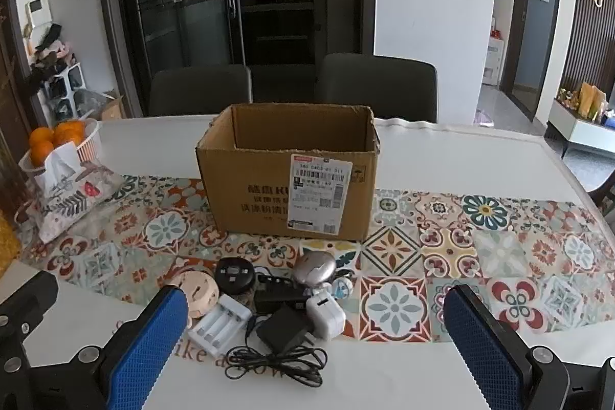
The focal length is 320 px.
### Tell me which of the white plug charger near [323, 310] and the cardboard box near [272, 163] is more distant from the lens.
The cardboard box is more distant.

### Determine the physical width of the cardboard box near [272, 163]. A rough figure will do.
I'd say 9 inches.

